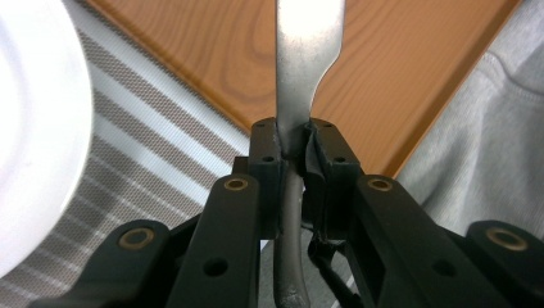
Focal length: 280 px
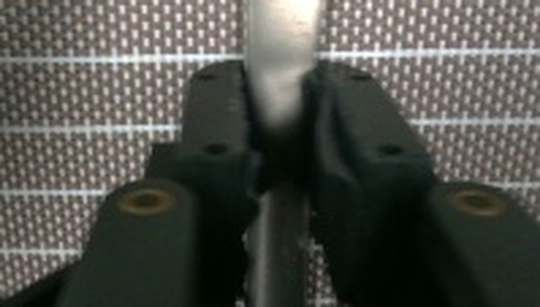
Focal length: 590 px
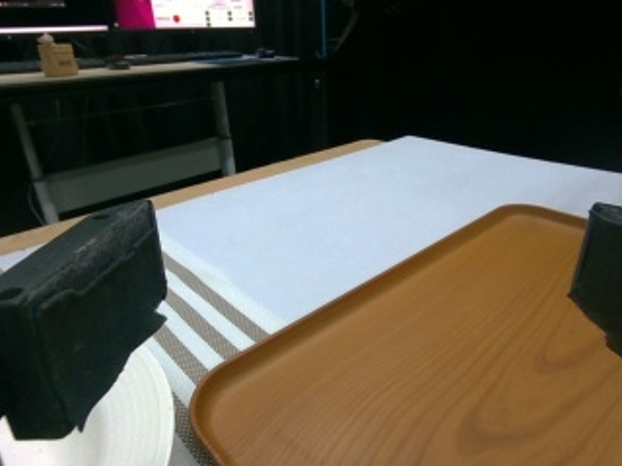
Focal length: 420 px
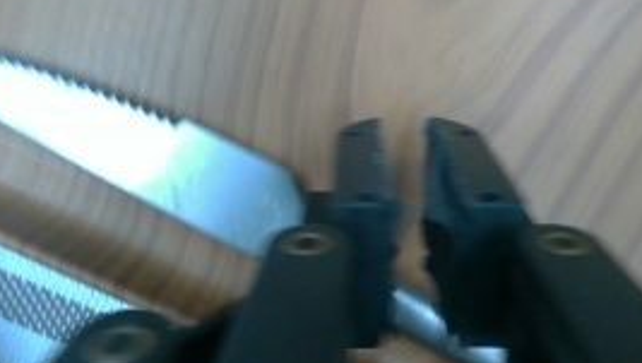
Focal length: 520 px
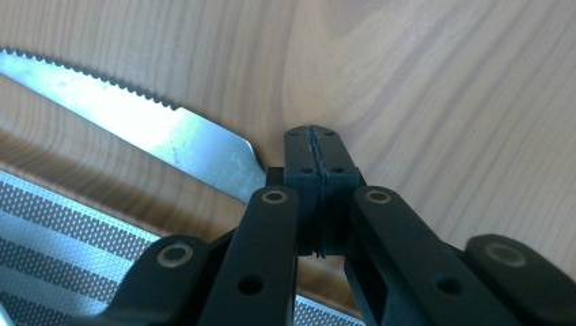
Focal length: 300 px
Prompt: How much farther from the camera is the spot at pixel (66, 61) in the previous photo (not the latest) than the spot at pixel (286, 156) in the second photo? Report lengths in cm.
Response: 2.6 centimeters.

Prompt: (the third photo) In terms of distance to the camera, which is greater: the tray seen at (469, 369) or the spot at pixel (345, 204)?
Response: The spot at pixel (345, 204).

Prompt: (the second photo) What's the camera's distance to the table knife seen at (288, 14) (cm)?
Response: 9.1 centimeters.

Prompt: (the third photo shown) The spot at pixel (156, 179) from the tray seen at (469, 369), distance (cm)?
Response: 175.8 centimeters.

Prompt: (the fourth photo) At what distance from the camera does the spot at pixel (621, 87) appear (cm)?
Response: 11.4 centimeters.

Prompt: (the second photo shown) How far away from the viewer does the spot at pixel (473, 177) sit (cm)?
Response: 11.5 centimeters.

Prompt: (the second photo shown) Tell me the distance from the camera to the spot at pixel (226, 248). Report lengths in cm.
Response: 8.0 centimeters.

